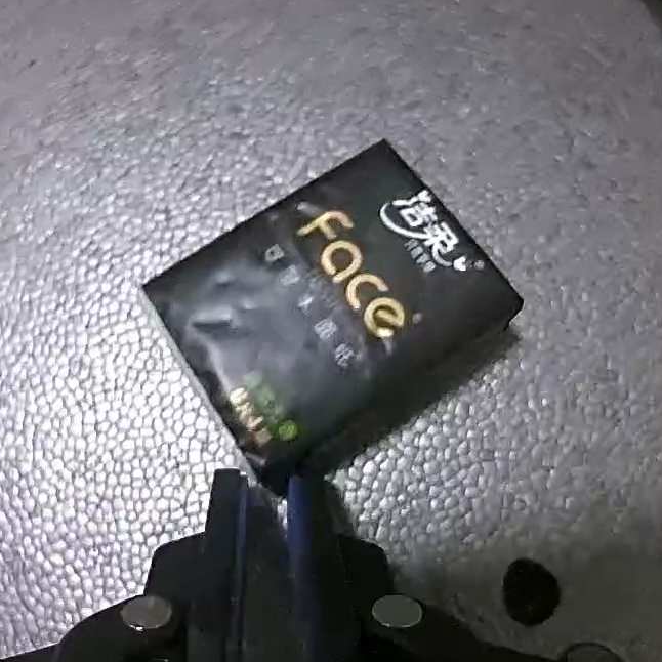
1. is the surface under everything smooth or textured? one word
Textured
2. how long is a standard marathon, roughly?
About 42.2 km
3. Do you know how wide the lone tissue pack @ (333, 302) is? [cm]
6.3
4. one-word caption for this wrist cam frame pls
Packet
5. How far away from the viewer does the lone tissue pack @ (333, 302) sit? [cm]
12.2
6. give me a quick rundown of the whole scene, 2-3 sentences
A black packet with gold "Face" lettering and white Chinese characters lies at an angle on a grey, pebbled surface. The dark gripper jaws come in from the bottom edge, close to the packet's lower corner. There's also a small dark round spot or object at the lower right.
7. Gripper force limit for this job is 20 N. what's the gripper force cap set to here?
The gripper force is capped at 20 N.
